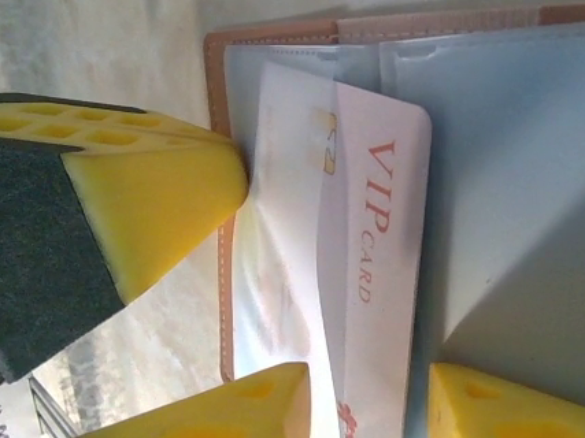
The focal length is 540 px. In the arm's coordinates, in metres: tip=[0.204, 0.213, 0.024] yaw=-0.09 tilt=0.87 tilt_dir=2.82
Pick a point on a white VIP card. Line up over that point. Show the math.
White VIP card: pixel (370, 222)
Going straight down, the gripper lands at: (420, 363)
Error right in the image ~ -0.014 m
Error up in the image ~ 0.024 m
Image right, in the arm's axes = (cos(yaw), sin(yaw)) = (cos(-0.09), sin(-0.09)) = (0.996, -0.090)
Image up, in the arm's axes = (-sin(yaw), cos(yaw)) = (0.090, 0.996)
Move = error right * image right + error up * image up = -0.014 * (0.996, -0.090) + 0.024 * (0.090, 0.996) = (-0.012, 0.025) m
Target = tip + move = (0.204, 0.213) + (-0.012, 0.025) = (0.192, 0.238) m
Length of the move = sqrt((-0.012)**2 + 0.025**2) = 0.028 m
Lined up already (within 0.02 m)? 0.028 >= 0.02, so no
